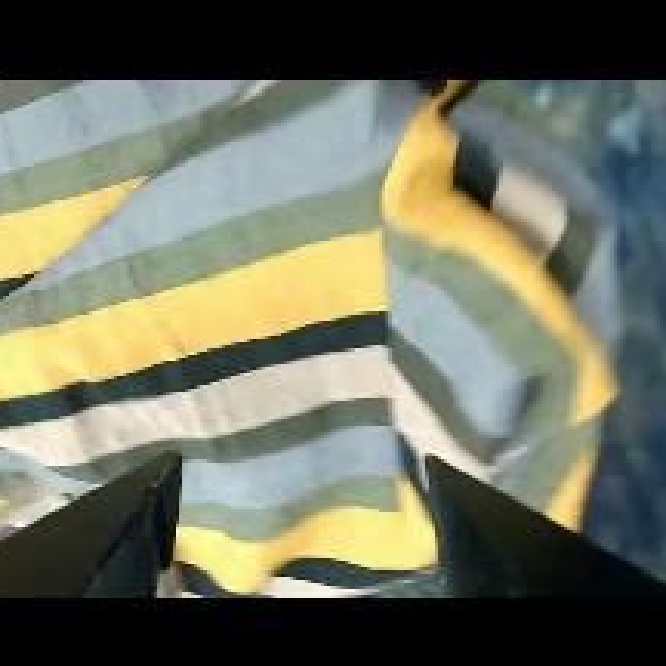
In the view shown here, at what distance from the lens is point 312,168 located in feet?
0.899

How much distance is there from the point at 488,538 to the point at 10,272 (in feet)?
0.943

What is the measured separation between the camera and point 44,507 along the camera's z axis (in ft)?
1.245

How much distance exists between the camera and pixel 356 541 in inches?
13.22

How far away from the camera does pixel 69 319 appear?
32.9 centimetres

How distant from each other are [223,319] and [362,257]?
69mm

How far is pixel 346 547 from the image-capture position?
13.38 inches

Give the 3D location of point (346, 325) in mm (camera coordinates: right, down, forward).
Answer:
(6, -3, 298)

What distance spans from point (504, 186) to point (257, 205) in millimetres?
95

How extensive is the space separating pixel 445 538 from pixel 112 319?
223mm

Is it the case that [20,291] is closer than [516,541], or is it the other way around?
[516,541]

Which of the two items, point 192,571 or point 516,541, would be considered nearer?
point 516,541

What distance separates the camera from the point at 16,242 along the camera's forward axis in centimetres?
32.8

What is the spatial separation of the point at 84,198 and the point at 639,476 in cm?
26.1

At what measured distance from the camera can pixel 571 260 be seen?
269 millimetres

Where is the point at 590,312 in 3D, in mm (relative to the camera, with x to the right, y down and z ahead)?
(96, -7, 274)

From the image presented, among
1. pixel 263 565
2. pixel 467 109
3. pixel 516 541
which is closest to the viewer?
pixel 516 541

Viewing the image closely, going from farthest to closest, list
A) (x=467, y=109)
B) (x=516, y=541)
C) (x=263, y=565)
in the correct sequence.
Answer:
(x=263, y=565), (x=467, y=109), (x=516, y=541)

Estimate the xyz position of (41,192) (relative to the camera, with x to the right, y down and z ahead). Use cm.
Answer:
(-13.1, -6.3, 31.5)

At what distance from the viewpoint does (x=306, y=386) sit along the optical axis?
1.031 feet

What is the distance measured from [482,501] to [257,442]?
21.1 cm

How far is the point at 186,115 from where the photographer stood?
28.5 cm
